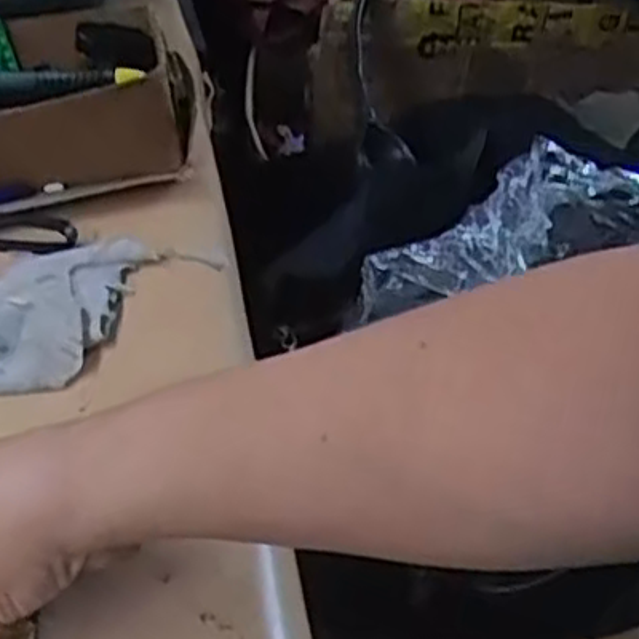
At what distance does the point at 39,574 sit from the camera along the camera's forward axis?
28.4 cm

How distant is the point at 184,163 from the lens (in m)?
0.54

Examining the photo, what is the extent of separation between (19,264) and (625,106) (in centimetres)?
44.6

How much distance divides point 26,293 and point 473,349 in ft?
0.85

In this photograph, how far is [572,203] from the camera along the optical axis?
621 mm

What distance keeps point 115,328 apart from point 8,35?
211 mm

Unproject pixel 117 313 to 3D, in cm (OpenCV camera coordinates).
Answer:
(-9.5, -0.2, 45.5)

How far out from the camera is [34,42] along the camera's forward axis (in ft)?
1.83

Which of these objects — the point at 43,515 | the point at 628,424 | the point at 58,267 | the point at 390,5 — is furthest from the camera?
the point at 390,5

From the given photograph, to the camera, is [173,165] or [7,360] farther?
[173,165]

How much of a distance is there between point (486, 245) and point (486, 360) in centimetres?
33.9

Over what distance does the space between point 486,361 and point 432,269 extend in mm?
327

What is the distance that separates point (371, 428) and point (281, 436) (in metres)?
0.03

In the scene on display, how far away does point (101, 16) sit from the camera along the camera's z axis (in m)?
0.56

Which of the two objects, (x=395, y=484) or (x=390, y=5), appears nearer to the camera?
(x=395, y=484)

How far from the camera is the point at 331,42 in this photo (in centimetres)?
71.8

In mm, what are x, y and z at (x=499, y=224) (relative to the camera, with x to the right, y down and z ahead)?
(110, -58, 602)

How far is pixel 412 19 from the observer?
70.3cm

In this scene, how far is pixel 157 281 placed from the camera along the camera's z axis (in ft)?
1.56

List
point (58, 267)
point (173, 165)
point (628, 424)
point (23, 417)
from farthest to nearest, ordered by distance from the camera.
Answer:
1. point (173, 165)
2. point (58, 267)
3. point (23, 417)
4. point (628, 424)

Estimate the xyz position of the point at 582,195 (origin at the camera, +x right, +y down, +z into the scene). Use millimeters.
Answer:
(165, -77, 619)

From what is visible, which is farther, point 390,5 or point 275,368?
point 390,5

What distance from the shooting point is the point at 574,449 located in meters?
0.25
